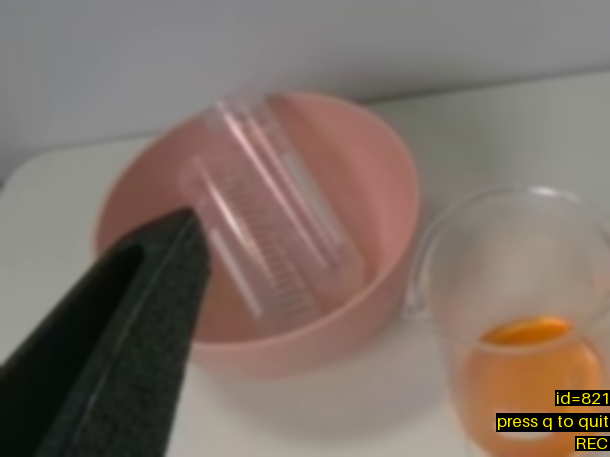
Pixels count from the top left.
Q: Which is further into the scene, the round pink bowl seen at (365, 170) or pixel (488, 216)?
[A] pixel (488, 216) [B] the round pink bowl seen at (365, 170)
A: B
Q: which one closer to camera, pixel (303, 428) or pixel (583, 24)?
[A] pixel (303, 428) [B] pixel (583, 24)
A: A
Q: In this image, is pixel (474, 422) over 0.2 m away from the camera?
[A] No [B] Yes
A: B
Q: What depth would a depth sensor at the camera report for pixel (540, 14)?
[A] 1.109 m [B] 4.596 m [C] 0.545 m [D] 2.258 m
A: C
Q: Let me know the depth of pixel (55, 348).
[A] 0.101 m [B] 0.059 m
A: A
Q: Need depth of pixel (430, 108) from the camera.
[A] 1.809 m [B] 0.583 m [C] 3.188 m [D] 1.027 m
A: B
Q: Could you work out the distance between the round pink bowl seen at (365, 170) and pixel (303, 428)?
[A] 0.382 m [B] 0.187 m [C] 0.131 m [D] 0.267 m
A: C
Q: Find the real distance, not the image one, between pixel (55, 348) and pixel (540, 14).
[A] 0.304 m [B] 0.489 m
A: B
